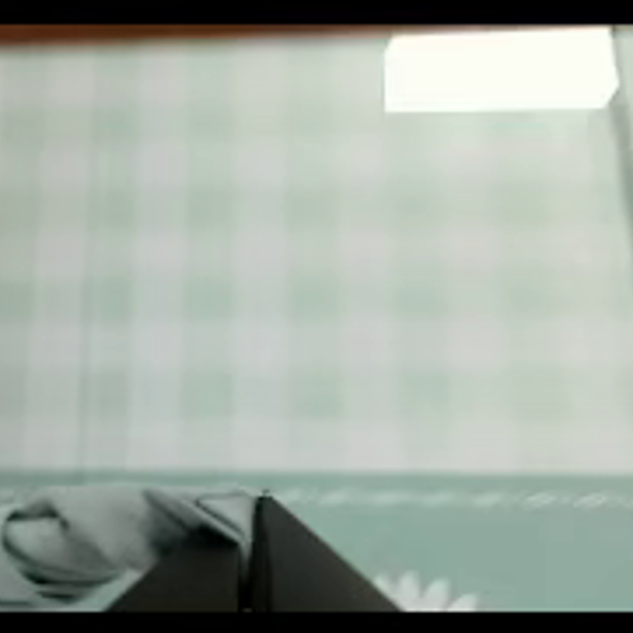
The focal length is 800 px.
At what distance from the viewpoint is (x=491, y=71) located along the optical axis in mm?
690

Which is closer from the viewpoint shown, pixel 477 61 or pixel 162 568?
pixel 162 568

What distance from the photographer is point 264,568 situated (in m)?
0.161

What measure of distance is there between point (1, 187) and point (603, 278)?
18.93 inches

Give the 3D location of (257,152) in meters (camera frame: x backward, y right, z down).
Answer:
(-0.663, -0.049, -0.134)

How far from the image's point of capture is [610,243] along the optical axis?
0.642 metres

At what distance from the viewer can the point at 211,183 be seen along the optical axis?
0.652 metres

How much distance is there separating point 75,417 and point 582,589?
1.235ft

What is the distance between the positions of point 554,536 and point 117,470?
0.311m

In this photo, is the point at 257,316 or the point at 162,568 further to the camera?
the point at 257,316

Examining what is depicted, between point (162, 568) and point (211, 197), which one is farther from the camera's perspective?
point (211, 197)

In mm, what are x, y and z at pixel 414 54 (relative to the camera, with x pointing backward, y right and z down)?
(-693, 80, -218)

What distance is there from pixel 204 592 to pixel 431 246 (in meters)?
0.524

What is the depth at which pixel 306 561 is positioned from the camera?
15.1 centimetres

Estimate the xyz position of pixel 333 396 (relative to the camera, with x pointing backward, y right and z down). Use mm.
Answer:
(-593, 13, 60)

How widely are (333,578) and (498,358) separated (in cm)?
48.1

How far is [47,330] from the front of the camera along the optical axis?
0.605m

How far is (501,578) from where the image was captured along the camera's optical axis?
552 mm

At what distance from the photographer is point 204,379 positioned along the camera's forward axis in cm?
59.4

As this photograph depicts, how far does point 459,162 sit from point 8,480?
42.8cm

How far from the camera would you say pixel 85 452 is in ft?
1.885
